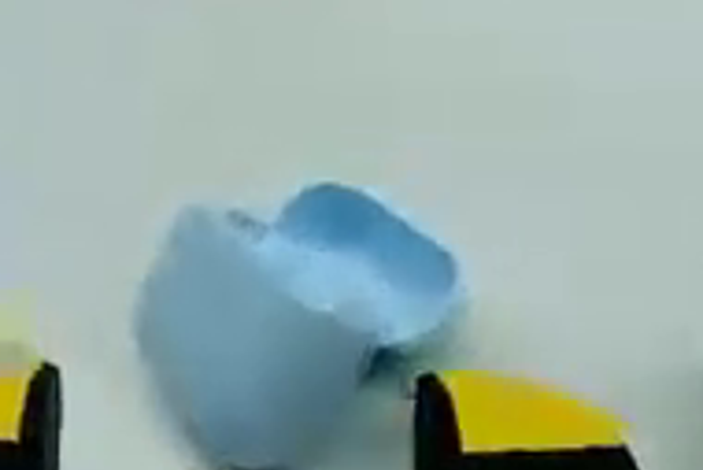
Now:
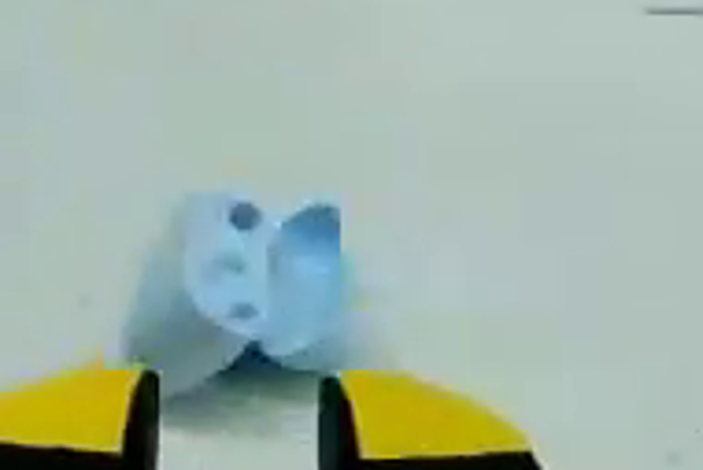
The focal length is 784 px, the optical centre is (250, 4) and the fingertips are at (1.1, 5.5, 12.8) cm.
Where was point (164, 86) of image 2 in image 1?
out of view
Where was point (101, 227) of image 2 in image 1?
[112, 136]
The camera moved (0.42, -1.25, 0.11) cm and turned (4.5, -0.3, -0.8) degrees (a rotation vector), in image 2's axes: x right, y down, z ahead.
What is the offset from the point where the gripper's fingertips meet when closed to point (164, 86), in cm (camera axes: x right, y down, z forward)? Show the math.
In image 1: out of view, so can't triangulate
Depth ≈ 33.8 cm
Right of the camera = (x - centre x) · depth / focal length = (164 - 250) · 33.8 / 784 = -3.7 cm
Down from the camera = (y - centre y) · depth / focal length = (86 - 4) · 33.8 / 784 = 3.5 cm
Offset = (right, down, depth) - fingertips = (-3.7, 3.5, 33.8) - (1.1, 5.5, 12.8) = (-4.8, -2.0, 21.0) cm
Is that point where the fingertips would close? no
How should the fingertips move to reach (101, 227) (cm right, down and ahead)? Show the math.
In image 1: (112, 136)
Lens distortion: too large to triangulate
Depth ≈ 25.1 cm
Right of the camera ≈ -5.0 cm
Down from the camera ≈ 7.5 cm
Offset = (right, down, depth) - fingertips = (-5.0, 7.5, 25.1) - (1.1, 5.5, 12.8) = (-6.1, 2.0, 12.3) cm
Is that point where the fingertips would close? no
